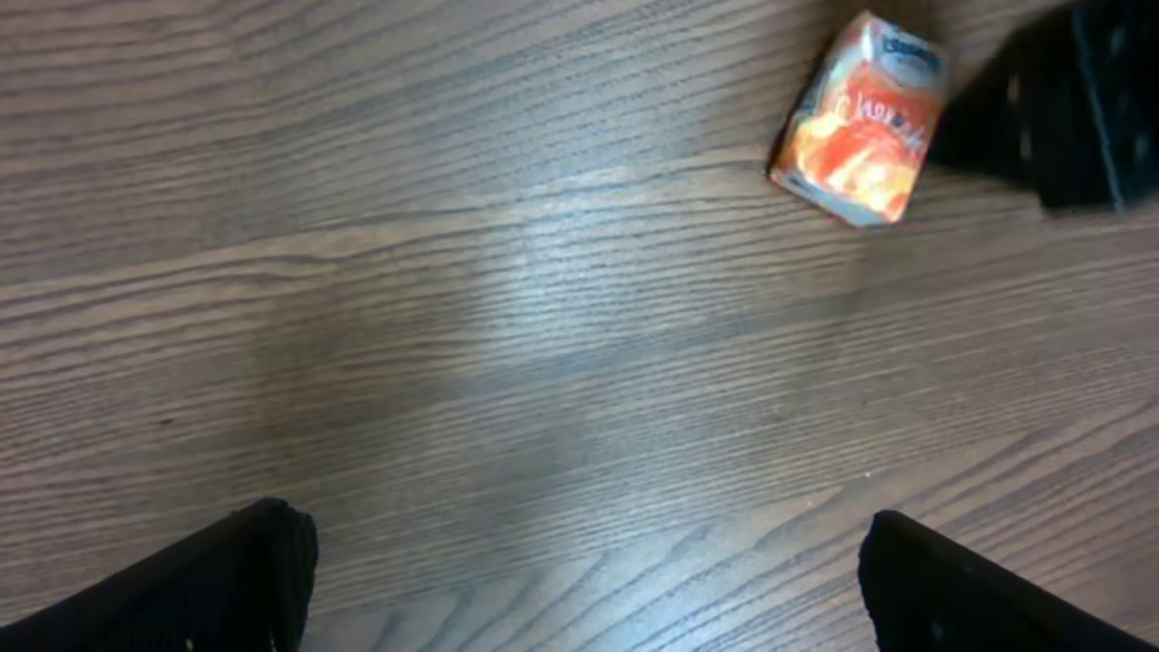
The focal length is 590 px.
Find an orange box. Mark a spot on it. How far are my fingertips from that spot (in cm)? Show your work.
Where the fingertips would meet: at (576, 536), depth ≈ 9.5 cm
Orange box: at (859, 133), depth ≈ 24.0 cm
Forward = object depth - fingertip depth = 24.0 - 9.5 = 14.5 cm
Right of the fingertips ≈ 11.4 cm
Down from the fingertips ≈ -11.4 cm
Total distance = √(forward² + right² + down²) = √(14.5² + 11.4² + (-11.4)²) = 21.7 cm
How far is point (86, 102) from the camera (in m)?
0.217
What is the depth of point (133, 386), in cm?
22.6
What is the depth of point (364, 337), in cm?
23.9
